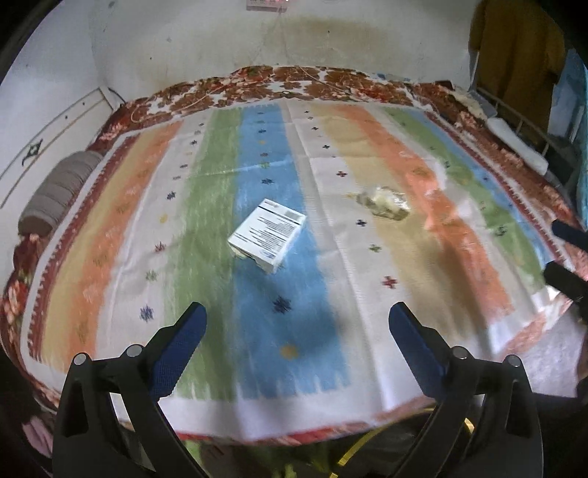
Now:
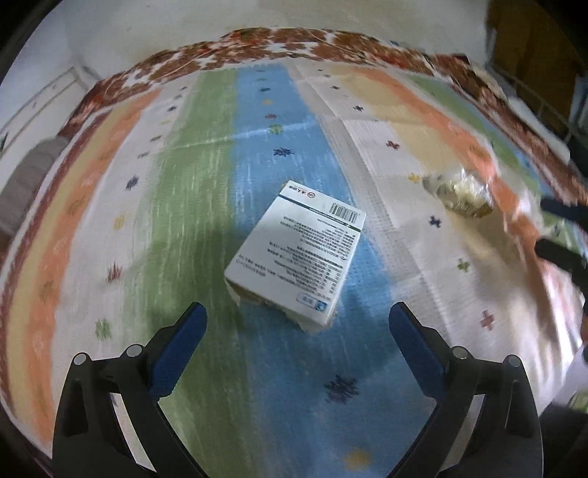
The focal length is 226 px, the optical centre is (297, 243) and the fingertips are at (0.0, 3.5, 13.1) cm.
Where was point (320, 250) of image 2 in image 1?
[275, 232]
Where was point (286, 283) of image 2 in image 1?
[256, 245]
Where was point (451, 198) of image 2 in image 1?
[374, 207]
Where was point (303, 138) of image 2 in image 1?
[281, 171]
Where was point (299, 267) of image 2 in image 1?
[263, 239]
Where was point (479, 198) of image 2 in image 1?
[395, 207]
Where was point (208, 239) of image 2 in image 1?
[220, 228]
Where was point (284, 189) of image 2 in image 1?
[262, 203]
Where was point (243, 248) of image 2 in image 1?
[238, 229]
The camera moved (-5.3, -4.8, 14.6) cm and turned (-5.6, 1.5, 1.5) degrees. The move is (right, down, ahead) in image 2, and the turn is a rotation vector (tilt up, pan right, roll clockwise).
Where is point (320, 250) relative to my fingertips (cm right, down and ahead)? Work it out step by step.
Match in image 1: (275, 232)
Lens distortion: small
Without the rotation = (275, 232) rotated by (5.6, -1.5, -1.5) degrees = (268, 210)
Disparity in x = 268 − 320 = -52 px
Pixels from centre = 268 − 297 = -29 px
Depth = (focal length × move right − pixels from centre × move ahead) ÷ disparity = (226 × (-5.3) − (-29) × 14.6) ÷ (-52) = (-1197.8 − (-423.4)) ÷ (-52) = -774.4 ÷ (-52) = 14.9 cm
Right of the camera = (x − centre x) × depth ÷ focal length = (320 − 297) × 14.9 ÷ 226 = 1.5 cm
Down from the camera = (y − centre y) × depth ÷ focal length = (250 − 243) × 14.9 ÷ 226 = 0.5 cm
From the fingertips = (right, down, depth) − fingertips = (1.5, 0.5, 14.9) − (0.0, 3.5, 13.1) = (1.5, -3.0, 1.8) cm
Between the fingers? no
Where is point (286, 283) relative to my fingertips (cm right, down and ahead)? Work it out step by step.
Match in image 1: (256, 245)
Lens distortion: small
Without the rotation = (256, 245) rotated by (5.6, -1.5, -1.5) degrees = (249, 224)
Disparity in y = 224 − 283 = -59 px
Pixels from centre = 224 − 243 = -19 px
Depth = (focal length × move down − pixels from centre × move ahead) ÷ disparity = (226 × (-4.8) − (-19) × 14.6) ÷ (-59) = (-1084.8 − (-277.4)) ÷ (-59) = -807.4 ÷ (-59) = 13.7 cm
Right of the camera = (x − centre x) × depth ÷ focal length = (286 − 297) × 13.7 ÷ 226 = -0.7 cm
Down from the camera = (y − centre y) × depth ÷ focal length = (283 − 243) × 13.7 ÷ 226 = 2.4 cm
From the fingertips = (right, down, depth) − fingertips = (-0.7, 2.4, 13.7) − (0.0, 3.5, 13.1) = (-0.7, -1.1, 0.6) cm
Between the fingers? maybe
